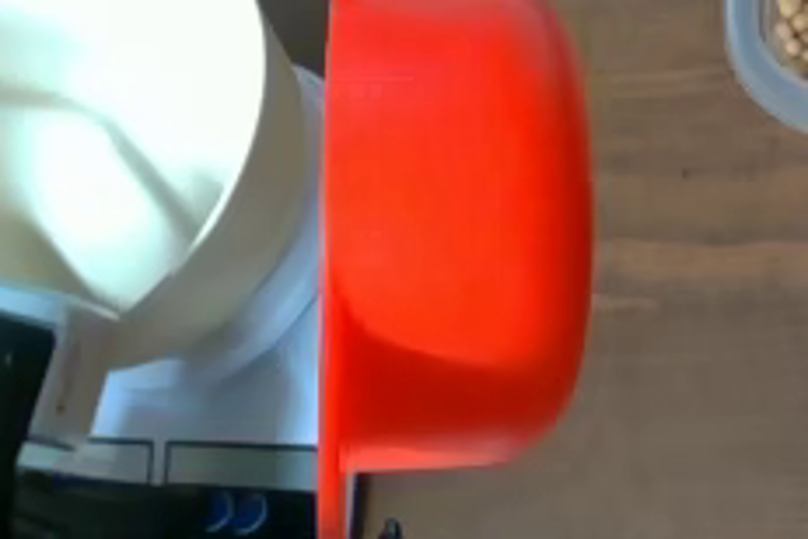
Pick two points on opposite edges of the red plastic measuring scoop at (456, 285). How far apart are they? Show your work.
Actual size ≈ 2.3 cm
Edge pixels: (325, 284), (590, 288)
Size in the image = √((590 - 325)² + (288 - 284)²) = 265 px
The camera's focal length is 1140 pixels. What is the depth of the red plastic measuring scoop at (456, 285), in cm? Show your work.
Distance from the camera = focal length × actual size / size in the image = 1140 × 2.3 / 265 = 9.9 cm
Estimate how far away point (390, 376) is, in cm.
9.2
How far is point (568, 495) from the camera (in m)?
0.365
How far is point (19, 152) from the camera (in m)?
0.462
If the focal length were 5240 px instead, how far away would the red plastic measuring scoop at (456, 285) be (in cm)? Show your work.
Distance from the camera = focal length × actual size / size in the image = 5240 × 2.3 / 265 = 45.5 cm
